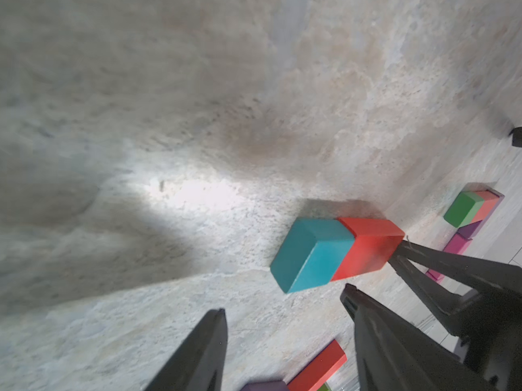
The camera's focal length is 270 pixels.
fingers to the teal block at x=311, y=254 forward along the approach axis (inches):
0.9
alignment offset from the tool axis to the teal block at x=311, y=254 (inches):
right 0.3, up 0.2
